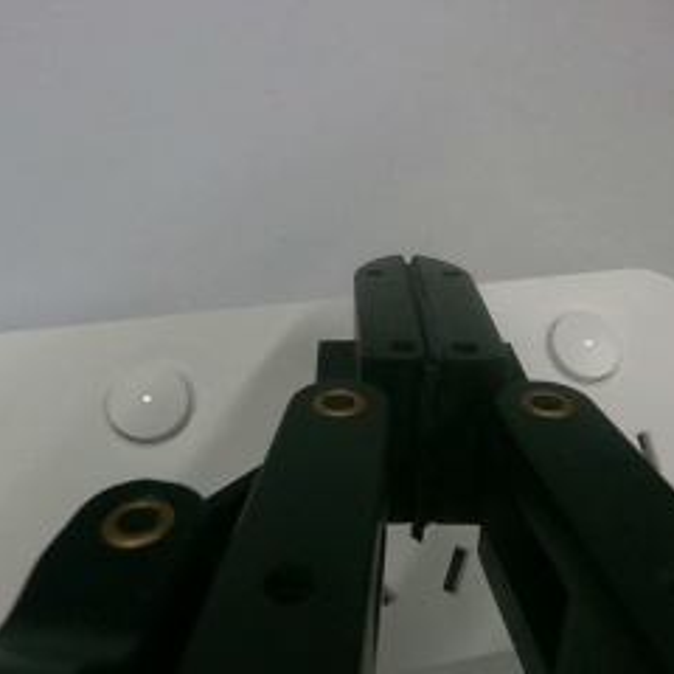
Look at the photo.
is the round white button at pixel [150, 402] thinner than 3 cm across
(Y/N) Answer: Y
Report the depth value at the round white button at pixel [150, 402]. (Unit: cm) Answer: 10.8
